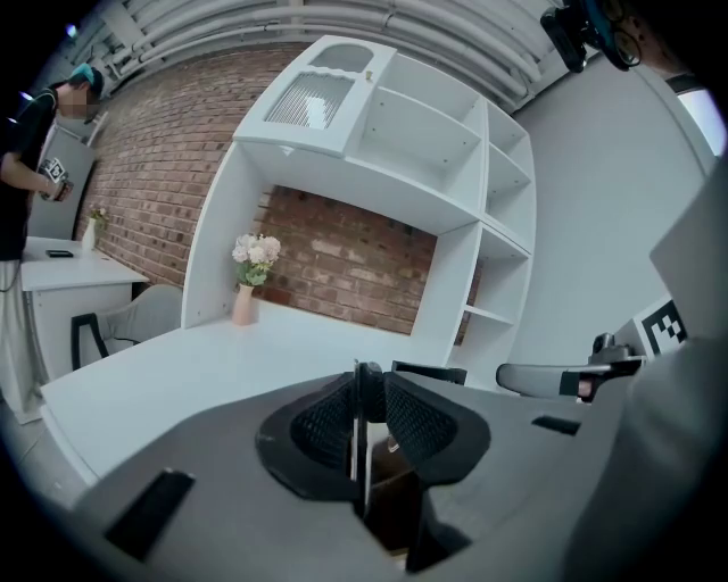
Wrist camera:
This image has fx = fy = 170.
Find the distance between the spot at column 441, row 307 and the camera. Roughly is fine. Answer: Approximately 51 cm.
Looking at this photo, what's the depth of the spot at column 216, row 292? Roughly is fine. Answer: Close to 43 cm.
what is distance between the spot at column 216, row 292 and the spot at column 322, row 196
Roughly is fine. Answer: approx 52 cm
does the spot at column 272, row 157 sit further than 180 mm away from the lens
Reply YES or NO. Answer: YES
